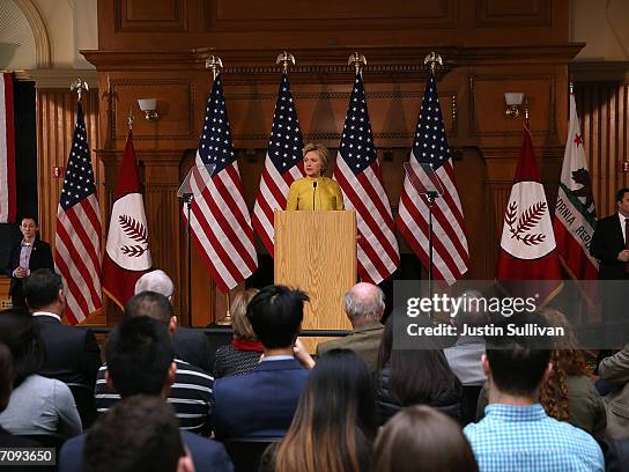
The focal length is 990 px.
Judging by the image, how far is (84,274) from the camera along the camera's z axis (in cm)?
902

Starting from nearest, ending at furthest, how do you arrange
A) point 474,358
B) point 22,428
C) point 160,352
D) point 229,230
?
point 160,352
point 22,428
point 474,358
point 229,230

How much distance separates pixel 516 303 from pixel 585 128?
4.79 meters

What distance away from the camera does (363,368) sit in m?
2.59

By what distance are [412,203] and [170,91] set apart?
250cm

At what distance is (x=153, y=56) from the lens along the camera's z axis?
29.9 feet

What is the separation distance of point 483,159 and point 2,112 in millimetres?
4742

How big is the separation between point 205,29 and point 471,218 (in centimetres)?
299

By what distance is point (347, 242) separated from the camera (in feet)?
20.4

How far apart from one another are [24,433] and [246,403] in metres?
0.74

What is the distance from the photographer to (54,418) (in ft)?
10.8

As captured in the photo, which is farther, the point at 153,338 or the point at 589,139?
the point at 589,139

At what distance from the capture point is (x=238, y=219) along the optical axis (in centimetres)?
854

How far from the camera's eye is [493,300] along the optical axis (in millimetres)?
4617

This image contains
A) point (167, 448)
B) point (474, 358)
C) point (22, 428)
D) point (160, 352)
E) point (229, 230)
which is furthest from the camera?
point (229, 230)

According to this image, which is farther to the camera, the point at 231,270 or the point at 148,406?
the point at 231,270

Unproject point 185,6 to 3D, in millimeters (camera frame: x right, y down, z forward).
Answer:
(-1189, -2117, 9191)

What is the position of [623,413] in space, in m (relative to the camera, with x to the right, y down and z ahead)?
(1.34, 0.77, 4.30)

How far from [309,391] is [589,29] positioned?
25.8 ft

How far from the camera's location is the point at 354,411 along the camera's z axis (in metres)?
2.51

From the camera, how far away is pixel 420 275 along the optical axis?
934cm

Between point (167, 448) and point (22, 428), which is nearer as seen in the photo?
point (167, 448)

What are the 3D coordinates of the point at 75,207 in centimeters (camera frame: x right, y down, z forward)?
(-215, -26, 899)
